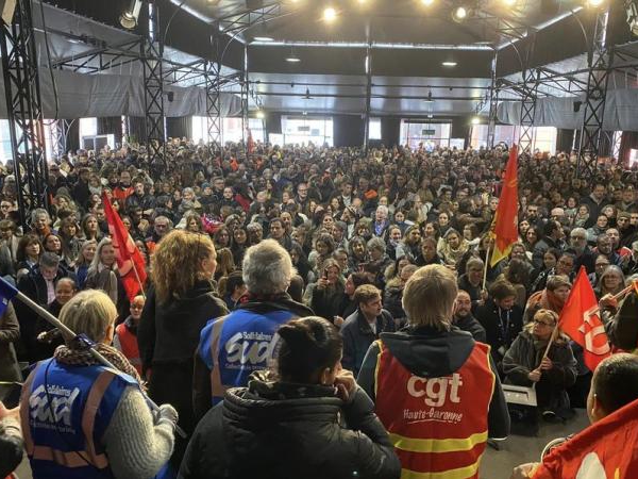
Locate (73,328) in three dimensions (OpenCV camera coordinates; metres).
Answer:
(-0.96, 0.35, 2.17)

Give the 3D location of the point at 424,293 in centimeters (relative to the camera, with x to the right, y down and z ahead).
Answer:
(41, 21, 210)

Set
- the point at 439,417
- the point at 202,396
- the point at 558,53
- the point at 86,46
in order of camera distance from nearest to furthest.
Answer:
the point at 439,417
the point at 202,396
the point at 86,46
the point at 558,53

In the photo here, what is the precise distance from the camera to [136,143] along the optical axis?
21897 mm

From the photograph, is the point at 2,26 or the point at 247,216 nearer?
the point at 2,26

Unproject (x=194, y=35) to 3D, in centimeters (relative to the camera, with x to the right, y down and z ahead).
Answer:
(-507, -828, 2233)

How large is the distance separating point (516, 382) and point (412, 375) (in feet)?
8.01

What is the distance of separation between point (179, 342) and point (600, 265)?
199 inches

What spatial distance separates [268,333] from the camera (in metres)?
2.32

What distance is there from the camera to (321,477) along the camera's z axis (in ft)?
4.93

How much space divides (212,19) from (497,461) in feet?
76.8

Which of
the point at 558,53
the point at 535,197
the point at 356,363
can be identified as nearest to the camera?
the point at 356,363

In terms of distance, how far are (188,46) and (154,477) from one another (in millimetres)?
21861

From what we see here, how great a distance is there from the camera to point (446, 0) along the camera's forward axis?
2307cm

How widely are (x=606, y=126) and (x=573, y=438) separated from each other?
15117 millimetres

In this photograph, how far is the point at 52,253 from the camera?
5276mm

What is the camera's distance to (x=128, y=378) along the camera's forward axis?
6.47ft

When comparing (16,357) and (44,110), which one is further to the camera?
(44,110)

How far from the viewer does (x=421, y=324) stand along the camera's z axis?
6.96 ft

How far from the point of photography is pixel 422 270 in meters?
2.20

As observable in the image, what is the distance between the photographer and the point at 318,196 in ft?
37.8

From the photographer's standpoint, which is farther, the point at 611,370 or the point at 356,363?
the point at 356,363

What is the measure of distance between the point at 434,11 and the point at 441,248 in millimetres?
22367
